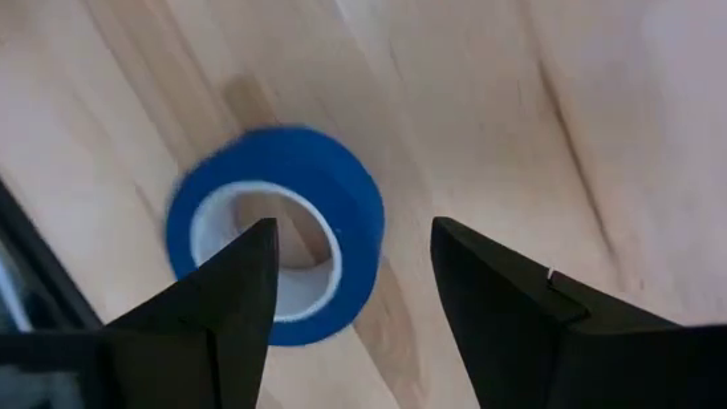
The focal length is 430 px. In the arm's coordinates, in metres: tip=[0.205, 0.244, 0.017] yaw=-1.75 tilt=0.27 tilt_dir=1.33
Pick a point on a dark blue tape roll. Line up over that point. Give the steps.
Dark blue tape roll: pixel (276, 235)
Spot straight below the gripper: (383, 201)
Error right in the picture ≈ -0.019 m
Error up in the picture ≈ 0.007 m, ignoring height (the point only appears below the landing spot because of the viewpoint)
Picture right, in the arm's axes = (cos(yaw), sin(yaw)) = (cos(-1.75), sin(-1.75)) = (-0.178, -0.984)
Picture up, in the arm's axes = (-sin(yaw), cos(yaw)) = (0.984, -0.178)
Move = error right × picture right + error up × picture up = -0.019 × (-0.178, -0.984) + 0.007 × (0.984, -0.178) = (0.010, 0.017) m
Target = tip + move = (0.205, 0.244) + (0.010, 0.017) = (0.215, 0.261) m
Distance to move = √(0.010² + 0.017²) = 0.01972 m
Lined up before moving (within 0.02 m)? 0.01972 < 0.02, so yes
